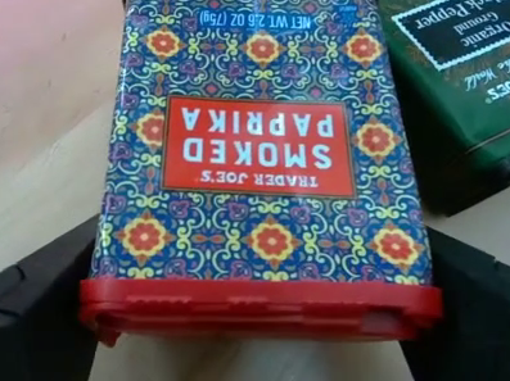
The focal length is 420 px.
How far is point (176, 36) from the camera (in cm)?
9.1
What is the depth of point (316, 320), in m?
0.07
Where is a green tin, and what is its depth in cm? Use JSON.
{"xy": [499, 55], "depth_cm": 11.1}
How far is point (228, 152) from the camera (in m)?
0.08
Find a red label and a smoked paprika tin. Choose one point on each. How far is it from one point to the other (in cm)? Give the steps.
Red label: at (247, 145), depth ≈ 8.0 cm
Smoked paprika tin: at (262, 241), depth ≈ 7.2 cm
Gap across the image ≈ 1.7 cm
Depth gap = 8.0 - 7.2 = 0.8 cm
Distance = √(gap across the image² + depth gap²) = √(1.7² + 0.8²) = 1.9 cm
